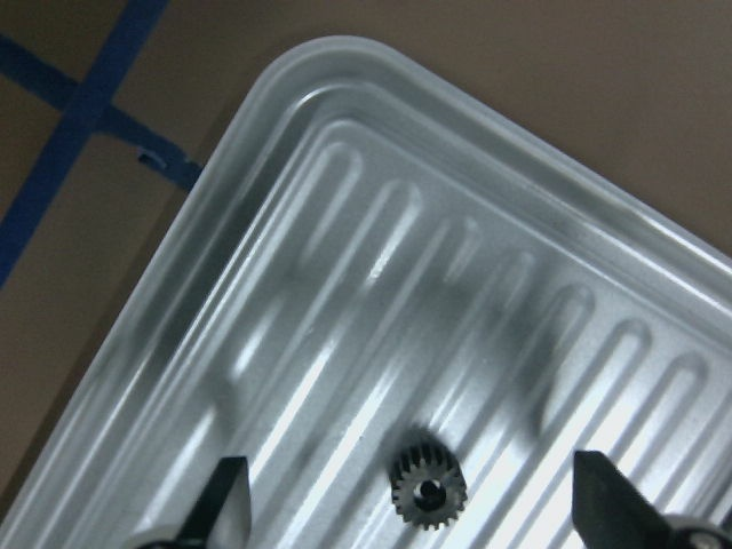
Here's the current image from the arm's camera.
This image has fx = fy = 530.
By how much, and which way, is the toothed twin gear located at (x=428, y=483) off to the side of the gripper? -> Estimate: 0.005 meters right.
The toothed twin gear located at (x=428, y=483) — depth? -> 0.153 meters.
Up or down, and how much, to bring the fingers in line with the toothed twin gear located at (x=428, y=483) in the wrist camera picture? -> The toothed twin gear located at (x=428, y=483) is 0.001 meters down.
